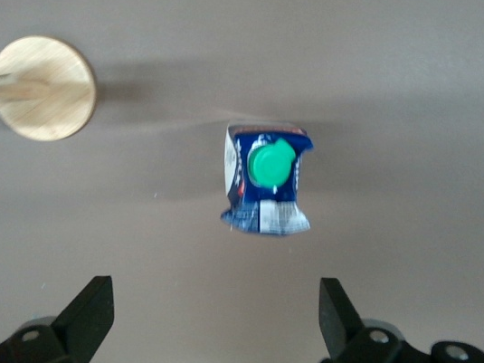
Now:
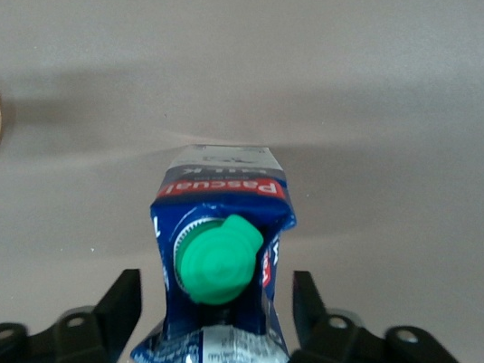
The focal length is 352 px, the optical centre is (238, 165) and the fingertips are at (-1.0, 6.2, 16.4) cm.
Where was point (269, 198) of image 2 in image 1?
[298, 135]
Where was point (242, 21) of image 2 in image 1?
[273, 30]
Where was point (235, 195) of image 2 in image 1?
[279, 132]
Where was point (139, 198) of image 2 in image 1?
[191, 157]
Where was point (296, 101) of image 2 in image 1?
[310, 89]
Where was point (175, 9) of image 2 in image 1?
[225, 20]
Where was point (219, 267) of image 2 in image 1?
[272, 166]
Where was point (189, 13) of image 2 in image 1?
[236, 23]
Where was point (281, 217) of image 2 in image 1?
[305, 145]
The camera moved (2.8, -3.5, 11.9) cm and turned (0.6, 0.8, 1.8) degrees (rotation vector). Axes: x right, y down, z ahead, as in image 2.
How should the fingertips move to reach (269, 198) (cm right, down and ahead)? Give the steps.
Match in image 1: (298, 135)
Lens distortion: small
With the camera's turn undone = (298, 135) rotated by (-0.6, -0.8, -1.8) degrees = (292, 137)
Disparity in y = 137 - 198 = -61 px
Pixels from centre = 137 - 165 = -28 px
Depth = (focal length · move down - pixels from centre · move ahead) / disparity = (352 · (-3.5) - (-28) · 11.9) / (-61) = (-1232 - (-333.2)) / (-61) = -898.8 / (-61) = 14.7 cm
Right of the camera = (x - centre x) · depth / focal length = (269 - 238) · 14.7 / 352 = 1.3 cm
Down from the camera = (y - centre y) · depth / focal length = (198 - 165) · 14.7 / 352 = 1.4 cm
Offset = (right, down, depth) - fingertips = (1.3, 1.4, 14.7) - (-1.0, 6.2, 16.4) = (2.3, -4.8, -1.7) cm
Between the fingers? no
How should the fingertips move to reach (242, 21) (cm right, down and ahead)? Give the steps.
Match in image 1: (273, 30)
Lens distortion: small
With the camera's turn undone = (273, 30) rotated by (-0.6, -0.8, -1.8) degrees = (264, 33)
Disparity in x = 264 - 242 = 22 px
Pixels from centre = 264 - 238 = 26 px
Depth = (focal length · move right - pixels from centre · move ahead) / disparity = (352 · 2.8 - 26 · 11.9) / 22 = (985.6 - 309.4) / 22 = 676.2 / 22 = 30.7 cm
Right of the camera = (x - centre x) · depth / focal length = (242 - 238) · 30.7 / 352 = 0.3 cm
Down from the camera = (y - centre y) · depth / focal length = (21 - 165) · 30.7 / 352 = -12.6 cm
Offset = (right, down, depth) - fingertips = (0.3, -12.6, 30.7) - (-1.0, 6.2, 16.4) = (1.3, -18.8, 14.3) cm
Between the fingers? no
